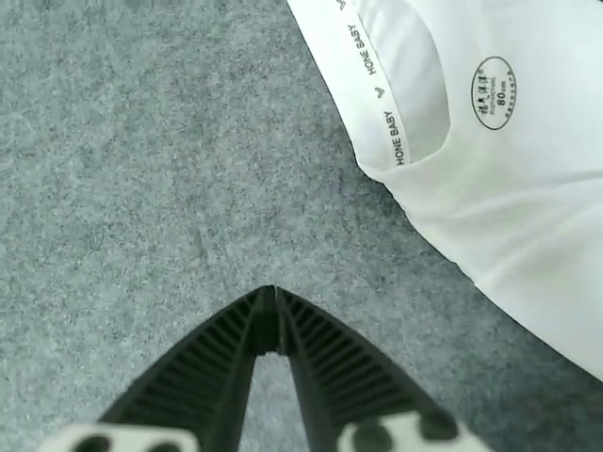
please estimate depth for the point at (164, 285)
Answer in a sentence.

It's about 23.5 cm away.

How far does the point at (502, 104) lie from the point of view of this shot? Tell me briefly.

Approximately 19.8 cm.

How far is it from the point at (164, 285) over to the point at (196, 279)? Answer in a sentence.

My estimate is 1.9 cm.

